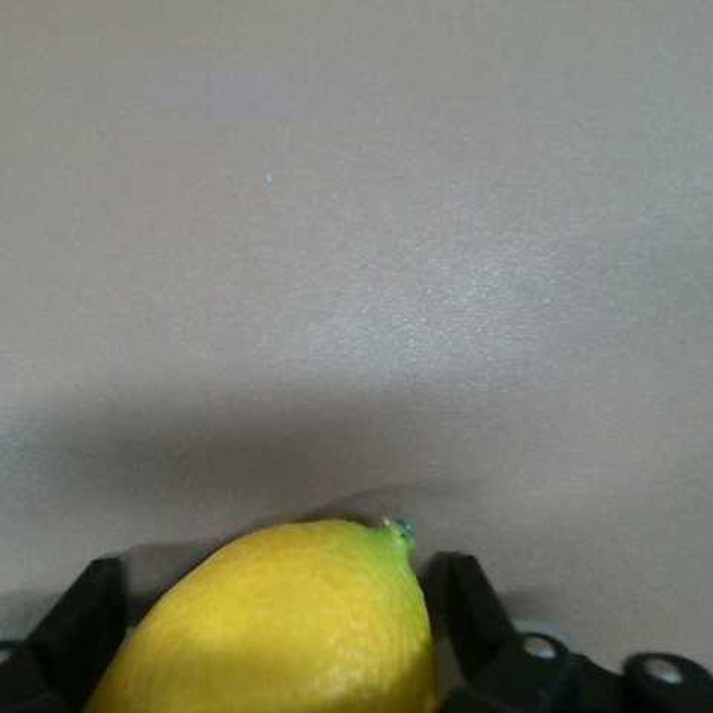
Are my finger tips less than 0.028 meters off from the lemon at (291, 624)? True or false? false
